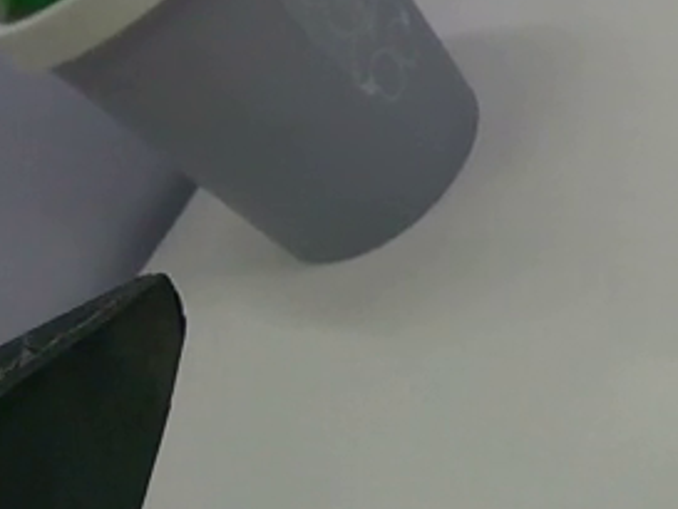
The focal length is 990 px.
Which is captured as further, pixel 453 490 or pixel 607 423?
pixel 453 490

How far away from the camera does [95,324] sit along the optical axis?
12.7 centimetres

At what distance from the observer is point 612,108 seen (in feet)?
2.10

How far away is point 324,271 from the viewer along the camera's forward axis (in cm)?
73.0

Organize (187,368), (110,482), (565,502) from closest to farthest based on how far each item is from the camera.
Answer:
(110,482), (565,502), (187,368)

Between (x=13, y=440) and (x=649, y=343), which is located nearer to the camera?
(x=13, y=440)

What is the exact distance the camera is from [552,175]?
0.64 metres

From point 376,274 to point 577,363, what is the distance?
7.62 inches

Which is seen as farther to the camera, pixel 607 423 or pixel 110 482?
pixel 607 423

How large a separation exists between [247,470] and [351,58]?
27.1cm

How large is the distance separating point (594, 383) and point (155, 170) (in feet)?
1.78

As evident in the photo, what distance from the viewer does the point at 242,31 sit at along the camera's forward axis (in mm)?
571

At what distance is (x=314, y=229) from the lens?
691mm

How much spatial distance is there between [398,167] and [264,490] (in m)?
0.22

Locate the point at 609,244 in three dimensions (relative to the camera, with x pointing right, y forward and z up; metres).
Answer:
(0.161, 0.569, 0.005)

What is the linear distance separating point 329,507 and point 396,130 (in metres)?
0.24

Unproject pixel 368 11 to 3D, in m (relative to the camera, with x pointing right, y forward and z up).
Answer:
(0.020, 0.625, 0.156)

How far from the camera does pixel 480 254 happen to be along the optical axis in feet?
2.09

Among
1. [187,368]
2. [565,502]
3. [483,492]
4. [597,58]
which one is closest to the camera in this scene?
[565,502]

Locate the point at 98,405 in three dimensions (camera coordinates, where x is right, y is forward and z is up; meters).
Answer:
(-0.029, 0.127, -0.018)

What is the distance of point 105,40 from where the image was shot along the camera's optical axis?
55.1 cm

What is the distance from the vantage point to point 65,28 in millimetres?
547

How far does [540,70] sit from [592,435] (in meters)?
0.31
